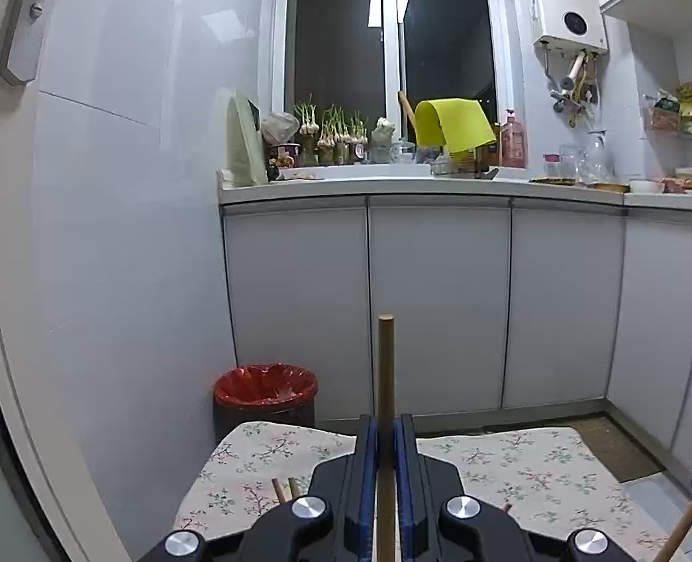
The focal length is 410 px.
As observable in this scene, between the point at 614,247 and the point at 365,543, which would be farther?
the point at 614,247

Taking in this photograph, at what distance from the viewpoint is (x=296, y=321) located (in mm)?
1142

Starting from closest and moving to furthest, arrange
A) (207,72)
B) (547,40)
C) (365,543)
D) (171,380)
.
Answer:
(365,543) < (171,380) < (207,72) < (547,40)

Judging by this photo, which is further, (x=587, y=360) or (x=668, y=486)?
(x=587, y=360)

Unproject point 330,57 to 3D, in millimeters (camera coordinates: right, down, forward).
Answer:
(-91, -1028, 1677)

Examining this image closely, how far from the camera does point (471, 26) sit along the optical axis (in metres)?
1.63

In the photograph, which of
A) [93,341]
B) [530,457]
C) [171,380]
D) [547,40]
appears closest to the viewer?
[93,341]

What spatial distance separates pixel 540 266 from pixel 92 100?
1.15m

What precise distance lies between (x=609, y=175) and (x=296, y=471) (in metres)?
1.55

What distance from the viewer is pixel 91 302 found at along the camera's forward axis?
0.51m

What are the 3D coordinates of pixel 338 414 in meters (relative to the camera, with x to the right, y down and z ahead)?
(-0.026, 0.401, 1.185)

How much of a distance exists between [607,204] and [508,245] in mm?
367

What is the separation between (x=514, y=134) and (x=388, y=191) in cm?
89.2

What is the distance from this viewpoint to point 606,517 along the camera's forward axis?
390 millimetres

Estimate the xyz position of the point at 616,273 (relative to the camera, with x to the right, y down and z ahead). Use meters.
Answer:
(0.847, -0.047, 1.084)

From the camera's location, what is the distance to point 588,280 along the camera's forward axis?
3.591ft

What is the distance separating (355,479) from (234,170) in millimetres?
1180

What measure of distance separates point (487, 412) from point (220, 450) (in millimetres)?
893

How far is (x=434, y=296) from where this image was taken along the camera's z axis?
3.670 ft

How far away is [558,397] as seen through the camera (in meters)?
1.16

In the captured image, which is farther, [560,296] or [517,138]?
[517,138]

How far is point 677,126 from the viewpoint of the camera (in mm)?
1128

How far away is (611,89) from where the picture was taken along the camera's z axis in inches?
53.91
